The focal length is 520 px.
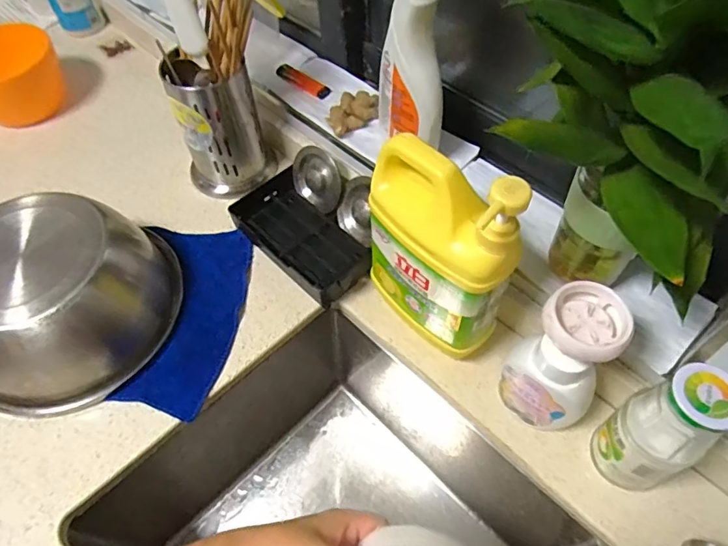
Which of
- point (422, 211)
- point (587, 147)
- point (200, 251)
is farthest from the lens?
point (200, 251)

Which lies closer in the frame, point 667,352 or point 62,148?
point 667,352

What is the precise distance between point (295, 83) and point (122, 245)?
32.8 centimetres

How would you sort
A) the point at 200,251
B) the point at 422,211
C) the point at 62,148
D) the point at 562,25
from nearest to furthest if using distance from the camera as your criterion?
the point at 562,25 → the point at 422,211 → the point at 200,251 → the point at 62,148

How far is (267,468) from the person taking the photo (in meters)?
0.713

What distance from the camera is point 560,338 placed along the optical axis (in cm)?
39.3

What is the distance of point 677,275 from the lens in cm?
30.5

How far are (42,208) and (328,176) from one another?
0.317 meters

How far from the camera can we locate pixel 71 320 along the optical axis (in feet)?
1.637

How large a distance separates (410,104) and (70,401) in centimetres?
47.5

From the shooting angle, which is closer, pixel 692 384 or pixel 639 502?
pixel 692 384

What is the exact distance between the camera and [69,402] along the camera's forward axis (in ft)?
1.770

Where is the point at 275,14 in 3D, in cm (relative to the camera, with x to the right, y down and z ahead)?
(-12.1, -35.2, 70.2)

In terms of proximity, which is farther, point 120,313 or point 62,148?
point 62,148

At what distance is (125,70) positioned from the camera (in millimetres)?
879

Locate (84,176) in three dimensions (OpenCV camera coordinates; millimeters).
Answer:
(-408, -140, 754)

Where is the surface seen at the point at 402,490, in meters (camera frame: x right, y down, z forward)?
(0.051, 0.292, 0.696)

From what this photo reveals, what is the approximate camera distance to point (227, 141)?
65.7 centimetres

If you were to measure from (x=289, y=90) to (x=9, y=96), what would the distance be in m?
0.430

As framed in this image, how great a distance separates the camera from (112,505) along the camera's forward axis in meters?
0.525

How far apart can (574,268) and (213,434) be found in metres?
0.439

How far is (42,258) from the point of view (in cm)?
51.8

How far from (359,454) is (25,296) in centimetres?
45.3
